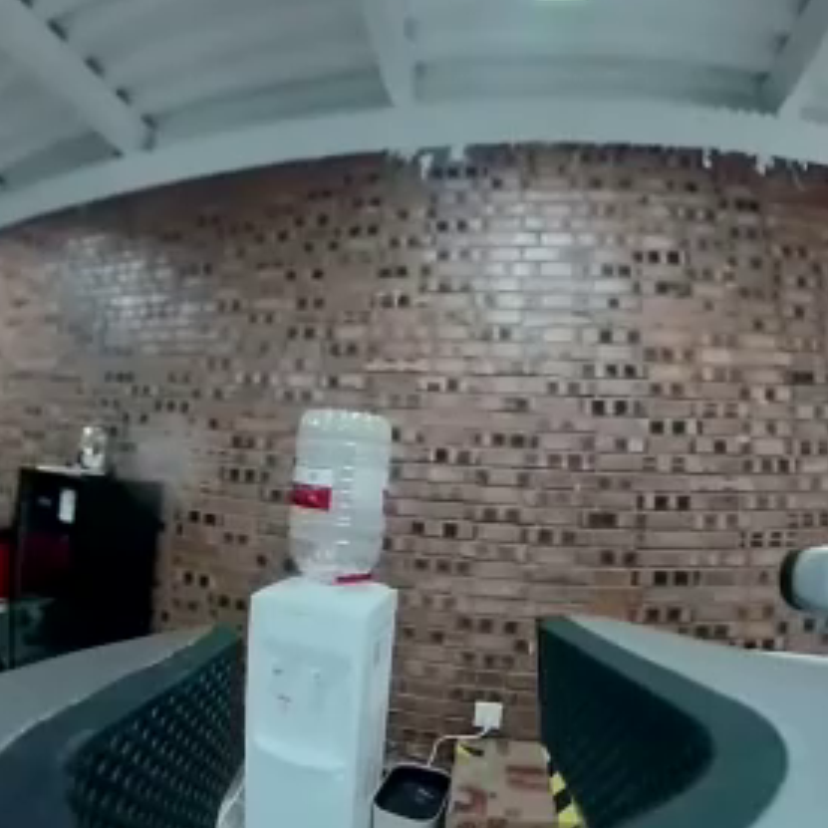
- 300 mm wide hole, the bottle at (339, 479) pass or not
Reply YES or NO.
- YES
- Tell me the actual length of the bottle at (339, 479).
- Probably 417 mm.
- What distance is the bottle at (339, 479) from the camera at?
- About 1080 mm.
